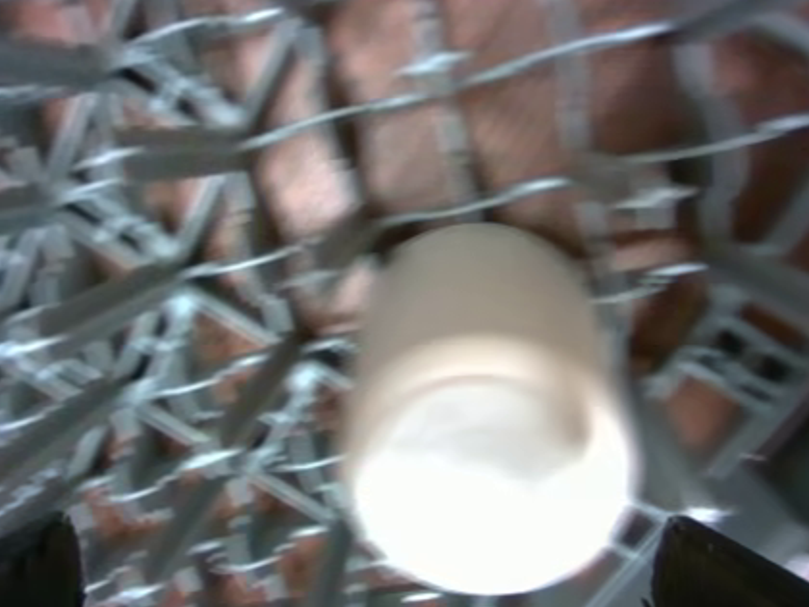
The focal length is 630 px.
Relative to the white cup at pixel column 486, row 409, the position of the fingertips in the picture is lower.
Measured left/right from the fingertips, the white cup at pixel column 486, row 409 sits 1.1 in to the right.
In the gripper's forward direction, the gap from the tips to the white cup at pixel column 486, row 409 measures 1.8 in.
